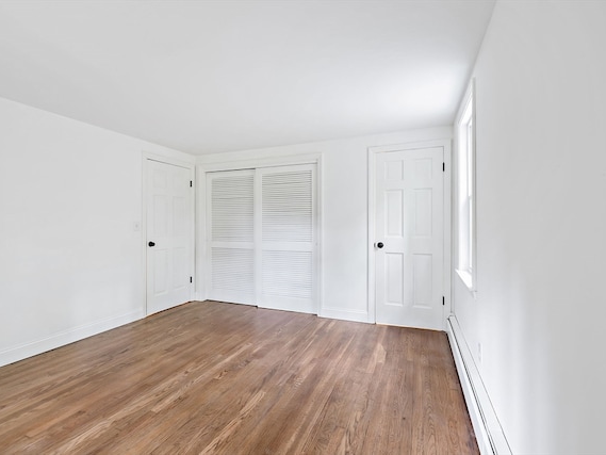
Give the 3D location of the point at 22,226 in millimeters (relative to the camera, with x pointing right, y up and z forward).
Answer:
(-2574, 9, 2722)

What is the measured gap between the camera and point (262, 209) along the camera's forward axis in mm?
4405

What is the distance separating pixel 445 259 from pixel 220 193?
3284 mm

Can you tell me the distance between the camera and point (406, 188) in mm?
3651

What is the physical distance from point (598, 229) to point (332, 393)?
199 cm

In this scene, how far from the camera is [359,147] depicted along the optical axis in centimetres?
384

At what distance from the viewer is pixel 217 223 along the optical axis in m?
4.77

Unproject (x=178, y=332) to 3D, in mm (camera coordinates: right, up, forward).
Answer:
(-1414, -1192, 3395)

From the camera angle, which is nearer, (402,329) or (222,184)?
(402,329)

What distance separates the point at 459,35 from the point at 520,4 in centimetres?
67

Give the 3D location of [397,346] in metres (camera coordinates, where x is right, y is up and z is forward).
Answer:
(0.94, -1.19, 3.06)

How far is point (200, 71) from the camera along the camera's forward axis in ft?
7.13

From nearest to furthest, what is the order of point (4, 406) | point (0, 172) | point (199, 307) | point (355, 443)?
point (355, 443) < point (4, 406) < point (0, 172) < point (199, 307)

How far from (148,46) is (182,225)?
307cm

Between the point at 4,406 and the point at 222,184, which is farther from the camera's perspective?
the point at 222,184

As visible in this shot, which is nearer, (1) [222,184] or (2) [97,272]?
(2) [97,272]

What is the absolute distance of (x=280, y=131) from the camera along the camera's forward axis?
3.57m

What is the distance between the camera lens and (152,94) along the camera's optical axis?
2536 millimetres

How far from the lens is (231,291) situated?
4.70 m

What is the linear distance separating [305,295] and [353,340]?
44.0 inches

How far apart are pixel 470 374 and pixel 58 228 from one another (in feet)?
12.6

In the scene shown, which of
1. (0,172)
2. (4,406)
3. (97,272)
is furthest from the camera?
(97,272)

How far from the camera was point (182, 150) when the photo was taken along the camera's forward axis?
14.6ft
